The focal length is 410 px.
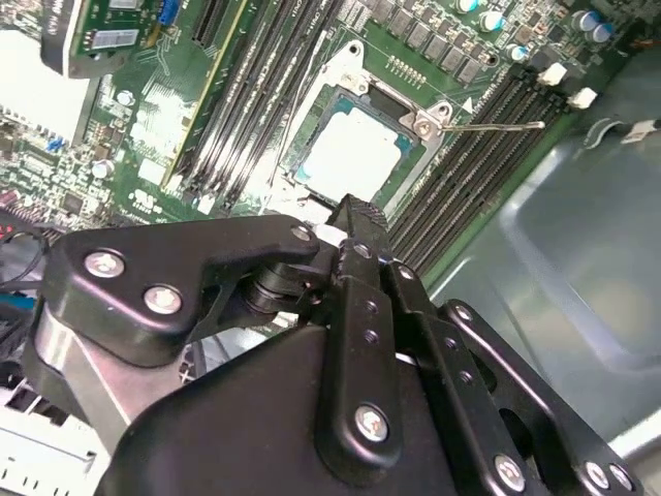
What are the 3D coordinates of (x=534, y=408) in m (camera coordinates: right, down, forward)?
(0.051, 0.040, 0.100)

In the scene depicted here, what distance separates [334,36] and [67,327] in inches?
7.26

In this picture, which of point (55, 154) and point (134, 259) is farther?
point (55, 154)

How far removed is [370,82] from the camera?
208 mm

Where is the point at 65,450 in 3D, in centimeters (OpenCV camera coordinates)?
(-15.6, 12.1, 23.9)

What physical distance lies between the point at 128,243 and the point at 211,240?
1.9 centimetres

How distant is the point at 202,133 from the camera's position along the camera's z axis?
0.733 ft

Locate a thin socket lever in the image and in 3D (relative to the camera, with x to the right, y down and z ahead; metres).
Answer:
(496, 127), at (0.089, -0.062, 0.216)

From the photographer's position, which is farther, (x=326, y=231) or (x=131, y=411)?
(x=326, y=231)

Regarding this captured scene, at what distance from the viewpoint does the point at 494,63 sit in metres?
0.206

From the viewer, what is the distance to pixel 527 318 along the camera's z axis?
185mm

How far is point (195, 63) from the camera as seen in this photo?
21.1 cm

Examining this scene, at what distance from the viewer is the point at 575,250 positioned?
18.0 centimetres

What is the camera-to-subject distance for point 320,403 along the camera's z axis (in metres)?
0.070

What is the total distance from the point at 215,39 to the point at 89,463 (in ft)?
0.830

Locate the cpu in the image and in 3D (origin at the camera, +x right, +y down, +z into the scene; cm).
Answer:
(351, 154), at (1.2, -4.9, 22.2)

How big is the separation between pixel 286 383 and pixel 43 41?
0.155 meters

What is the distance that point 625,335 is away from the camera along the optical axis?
13.9 centimetres

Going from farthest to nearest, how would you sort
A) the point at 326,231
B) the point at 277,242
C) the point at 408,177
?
the point at 408,177 > the point at 326,231 > the point at 277,242
